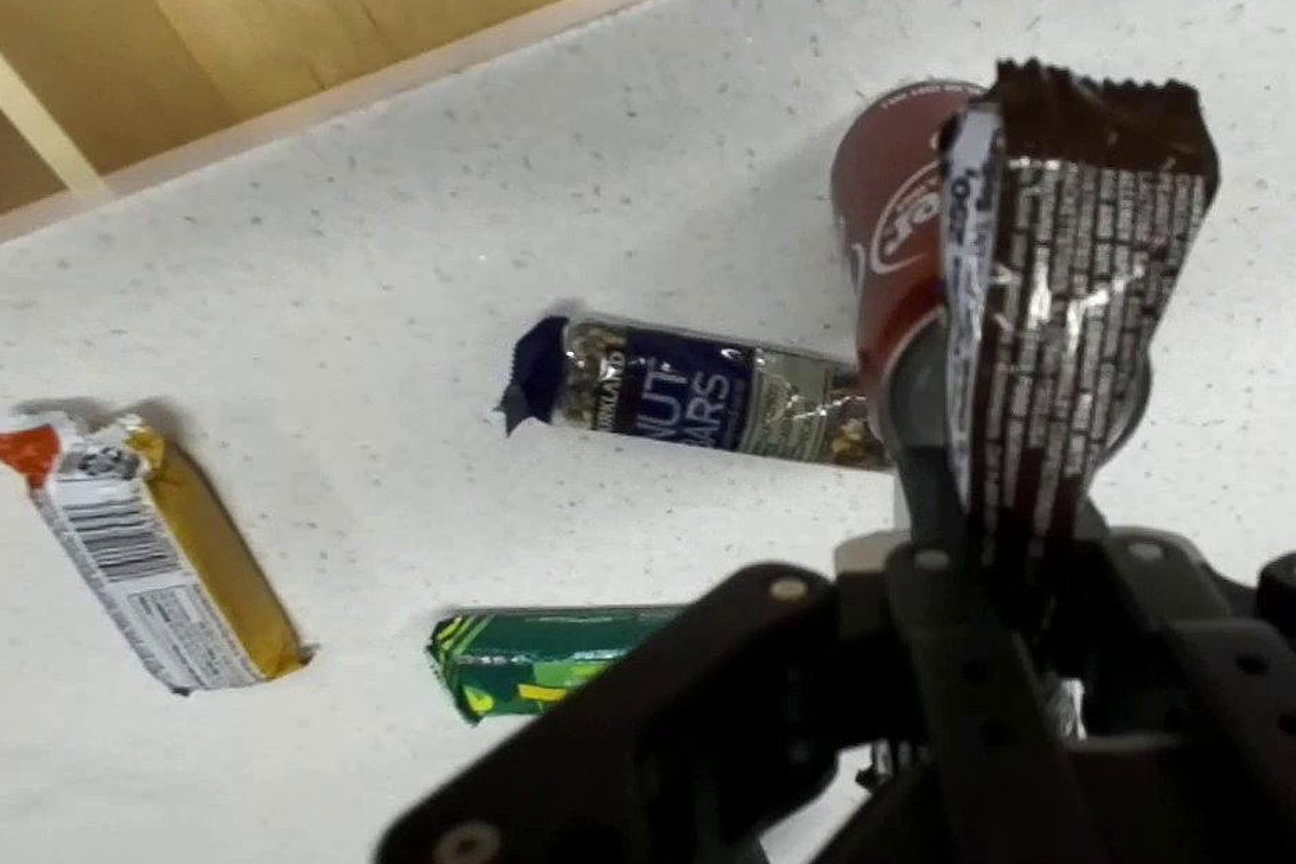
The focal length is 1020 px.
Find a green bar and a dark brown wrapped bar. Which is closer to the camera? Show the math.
Green bar: at (536, 654), depth: about 36.2 cm
Dark brown wrapped bar: at (1075, 290), depth: about 12.0 cm
Compare the depths: 12.0 < 36.2
Answer: dark brown wrapped bar
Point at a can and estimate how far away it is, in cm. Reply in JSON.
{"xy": [894, 194], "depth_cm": 22.8}
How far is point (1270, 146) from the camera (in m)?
0.281
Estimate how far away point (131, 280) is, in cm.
29.0
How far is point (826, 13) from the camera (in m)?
0.254
